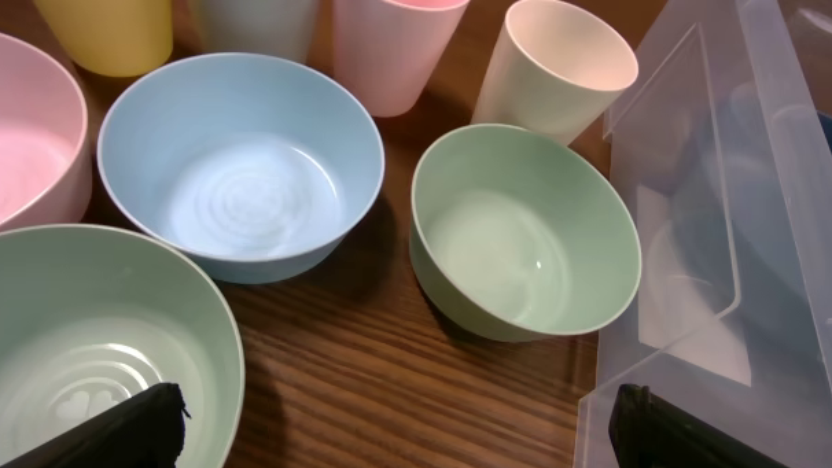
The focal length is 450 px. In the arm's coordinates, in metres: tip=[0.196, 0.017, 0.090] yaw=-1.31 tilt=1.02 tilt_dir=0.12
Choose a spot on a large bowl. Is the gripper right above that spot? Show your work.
Large bowl: pixel (99, 320)
Where the gripper would land: (337, 459)
Offset right in the image ≈ -0.103 m
Offset up in the image ≈ 0.047 m
Image right, in the arm's axes = (cos(yaw), sin(yaw)) = (cos(-1.31), sin(-1.31)) = (0.258, -0.966)
Image up, in the arm's axes = (-sin(yaw), cos(yaw)) = (0.966, 0.258)
Move = offset right * image right + offset up * image up = -0.103 * (0.258, -0.966) + 0.047 * (0.966, 0.258) = (0.019, 0.112) m
Target = tip + move = (0.196, 0.017) + (0.019, 0.112) = (0.215, 0.129) m
Distance to move = sqrt(0.019^2 + 0.112^2) = 0.114 m
Lined up (within 0.02 m)? 0.114 >= 0.02, so no
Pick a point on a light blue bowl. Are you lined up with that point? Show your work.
Light blue bowl: pixel (242, 151)
Where the gripper would land: (337, 459)
Offset right in the image ≈ -0.067 m
Offset up in the image ≈ 0.153 m
Image right, in the arm's axes = (cos(yaw), sin(yaw)) = (cos(-1.31), sin(-1.31)) = (0.258, -0.966)
Image up, in the arm's axes = (-sin(yaw), cos(yaw)) = (0.966, 0.258)
Move = offset right * image right + offset up * image up = -0.067 * (0.258, -0.966) + 0.153 * (0.966, 0.258) = (0.131, 0.104) m
Target = tip + move = (0.196, 0.017) + (0.131, 0.104) = (0.327, 0.121) m
Distance to move = sqrt(0.131^2 + 0.104^2) = 0.167 m
Lined up (within 0.02 m)? 0.167 >= 0.02, so no
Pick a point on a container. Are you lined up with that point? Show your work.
Container: pixel (721, 338)
Where the gripper would land: (337, 459)
Offset right in the image ≈ 0.109 m
Offset up in the image ≈ 0.030 m
Image right, in the arm's axes = (cos(yaw), sin(yaw)) = (cos(-1.31), sin(-1.31)) = (0.258, -0.966)
Image up, in the arm's axes = (-sin(yaw), cos(yaw)) = (0.966, 0.258)
Move = offset right * image right + offset up * image up = 0.109 * (0.258, -0.966) + 0.030 * (0.966, 0.258) = (0.057, -0.098) m
Target = tip + move = (0.196, 0.017) + (0.057, -0.098) = (0.253, -0.081) m
Distance to move = sqrt(0.057^2 + (-0.098)^2) = 0.113 m
Lined up (within 0.02 m)? 0.113 >= 0.02, so no
